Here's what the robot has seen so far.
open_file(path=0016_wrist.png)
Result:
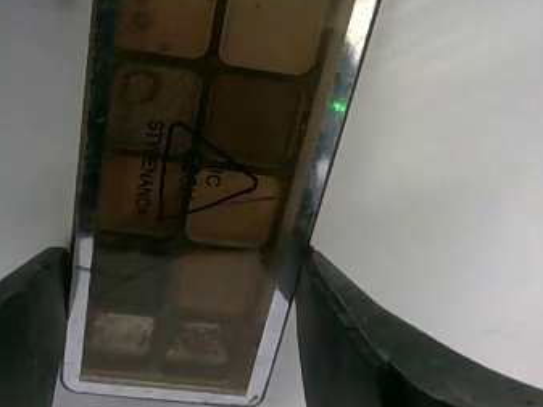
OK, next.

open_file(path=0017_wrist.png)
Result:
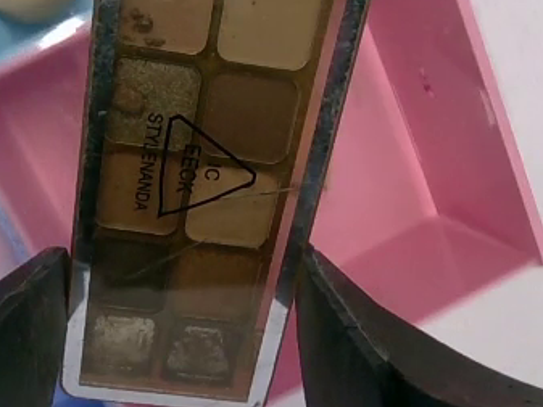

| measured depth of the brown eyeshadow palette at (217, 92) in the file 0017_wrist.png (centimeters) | 12.1 |
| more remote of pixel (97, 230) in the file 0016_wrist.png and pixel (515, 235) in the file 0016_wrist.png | pixel (515, 235) in the file 0016_wrist.png |
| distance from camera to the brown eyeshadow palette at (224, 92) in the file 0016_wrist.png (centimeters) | 12.1 |
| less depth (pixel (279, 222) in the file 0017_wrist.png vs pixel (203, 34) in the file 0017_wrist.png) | pixel (203, 34) in the file 0017_wrist.png |
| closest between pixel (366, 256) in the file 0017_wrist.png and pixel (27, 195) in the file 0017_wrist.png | pixel (27, 195) in the file 0017_wrist.png |
